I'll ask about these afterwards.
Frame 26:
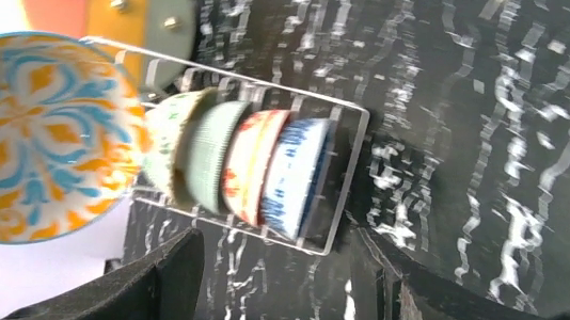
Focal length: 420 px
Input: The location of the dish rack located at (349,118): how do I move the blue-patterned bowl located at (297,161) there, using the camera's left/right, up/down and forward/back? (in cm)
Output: right by 5.3 cm, up by 5.0 cm and forward by 9.8 cm
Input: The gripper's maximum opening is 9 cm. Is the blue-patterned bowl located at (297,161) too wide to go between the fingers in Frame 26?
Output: no
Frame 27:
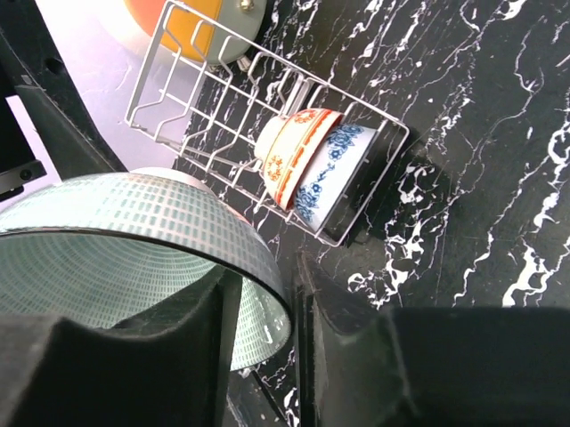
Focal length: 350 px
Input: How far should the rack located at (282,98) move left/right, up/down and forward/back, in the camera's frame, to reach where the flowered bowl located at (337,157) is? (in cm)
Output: right by 5.0 cm, down by 13.2 cm and back by 23.7 cm
